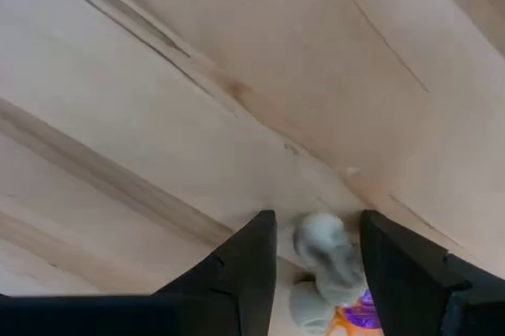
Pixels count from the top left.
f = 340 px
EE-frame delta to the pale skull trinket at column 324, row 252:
Right by 0 mm / down by 8 mm / back by 4 mm.
